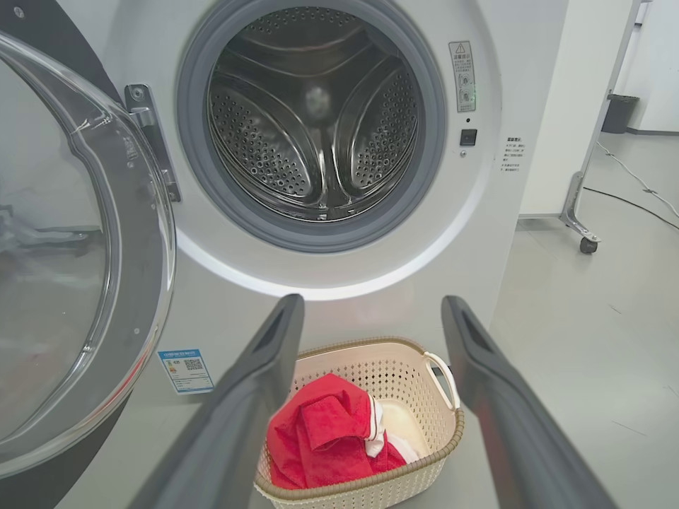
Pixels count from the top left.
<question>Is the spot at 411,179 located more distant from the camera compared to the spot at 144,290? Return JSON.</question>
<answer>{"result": true}</answer>
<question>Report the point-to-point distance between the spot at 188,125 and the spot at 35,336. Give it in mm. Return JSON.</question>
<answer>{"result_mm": 268}</answer>
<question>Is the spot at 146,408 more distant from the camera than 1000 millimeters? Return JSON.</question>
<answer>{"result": false}</answer>
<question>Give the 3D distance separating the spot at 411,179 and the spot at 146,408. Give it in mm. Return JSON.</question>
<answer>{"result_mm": 593}</answer>
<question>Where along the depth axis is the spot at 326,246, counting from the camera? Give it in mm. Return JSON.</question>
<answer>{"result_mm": 506}</answer>
